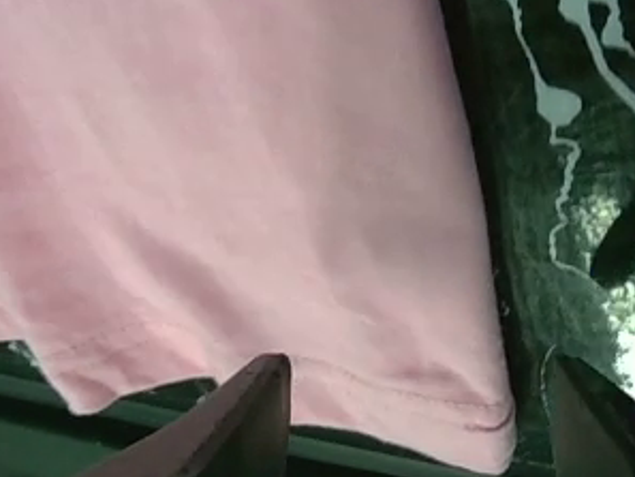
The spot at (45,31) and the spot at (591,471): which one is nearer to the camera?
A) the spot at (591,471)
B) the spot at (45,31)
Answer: A
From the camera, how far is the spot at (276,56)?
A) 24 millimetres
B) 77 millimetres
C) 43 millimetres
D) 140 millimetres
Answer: D
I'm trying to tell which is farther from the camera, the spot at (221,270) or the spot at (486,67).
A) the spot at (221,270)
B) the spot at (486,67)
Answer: A
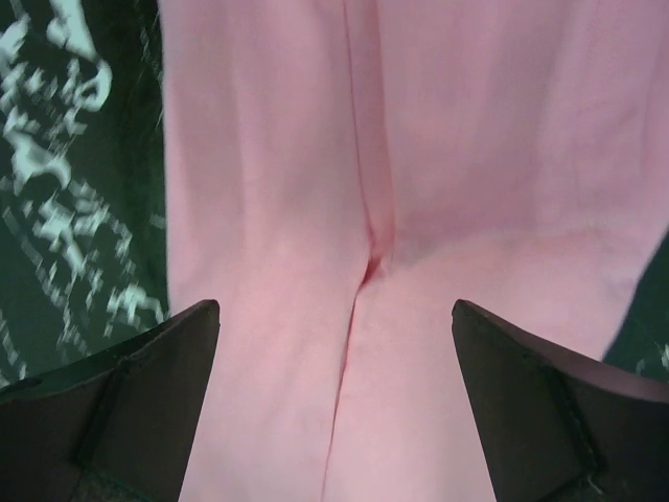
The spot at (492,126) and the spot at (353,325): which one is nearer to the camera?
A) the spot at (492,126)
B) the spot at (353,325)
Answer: A
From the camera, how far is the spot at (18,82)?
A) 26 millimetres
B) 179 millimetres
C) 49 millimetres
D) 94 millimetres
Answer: B
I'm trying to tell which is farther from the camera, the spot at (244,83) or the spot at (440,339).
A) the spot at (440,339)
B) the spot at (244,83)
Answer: A
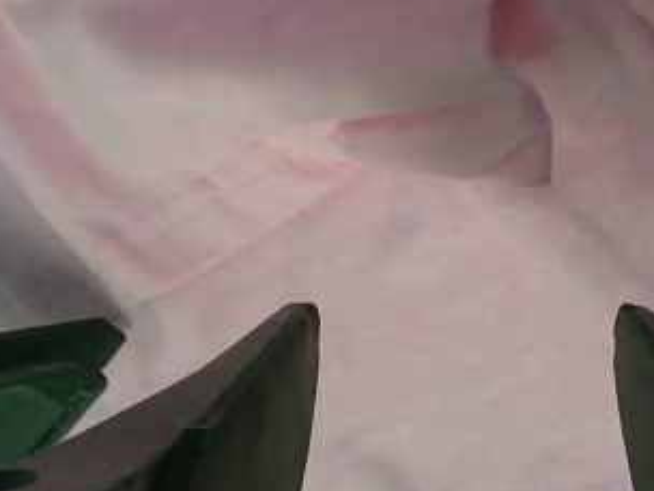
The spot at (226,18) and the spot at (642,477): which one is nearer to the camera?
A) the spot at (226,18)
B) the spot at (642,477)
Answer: B
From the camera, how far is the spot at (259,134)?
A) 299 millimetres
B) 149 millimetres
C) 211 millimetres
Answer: C
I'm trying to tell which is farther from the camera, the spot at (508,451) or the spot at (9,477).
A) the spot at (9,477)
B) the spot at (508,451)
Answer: B
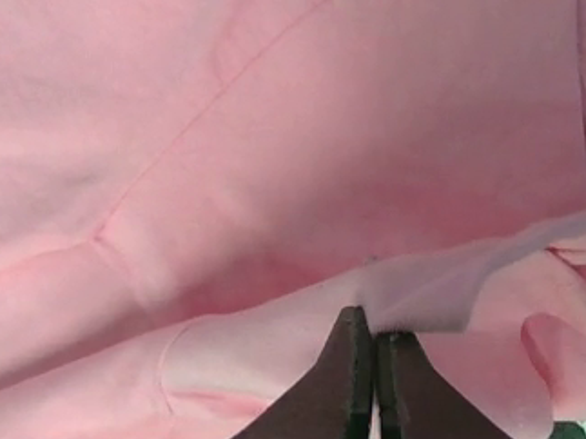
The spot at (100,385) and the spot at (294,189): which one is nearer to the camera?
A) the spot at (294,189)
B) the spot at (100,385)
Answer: A
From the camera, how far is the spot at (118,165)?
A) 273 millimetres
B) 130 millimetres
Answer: A
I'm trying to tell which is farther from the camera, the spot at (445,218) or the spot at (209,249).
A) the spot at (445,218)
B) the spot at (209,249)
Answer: B
